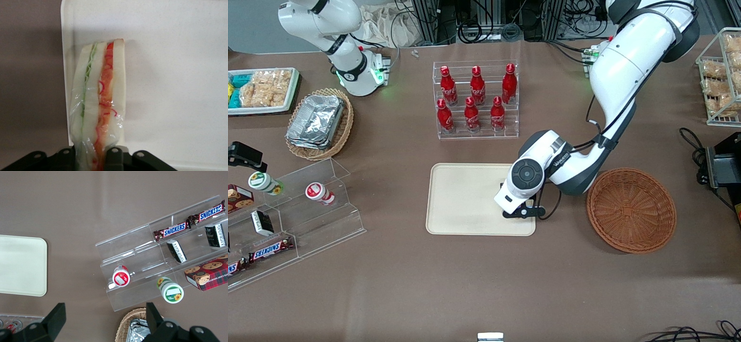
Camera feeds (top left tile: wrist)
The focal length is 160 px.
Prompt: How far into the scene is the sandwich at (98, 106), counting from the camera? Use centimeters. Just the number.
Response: 12.3

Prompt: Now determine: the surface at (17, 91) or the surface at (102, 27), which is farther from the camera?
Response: surface at (17, 91)

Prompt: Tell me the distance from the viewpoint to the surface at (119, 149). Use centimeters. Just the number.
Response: 11.0

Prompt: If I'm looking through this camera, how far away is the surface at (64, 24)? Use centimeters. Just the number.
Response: 19.1

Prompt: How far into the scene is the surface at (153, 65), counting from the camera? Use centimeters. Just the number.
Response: 20.5

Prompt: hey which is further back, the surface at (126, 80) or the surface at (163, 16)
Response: surface at (126, 80)

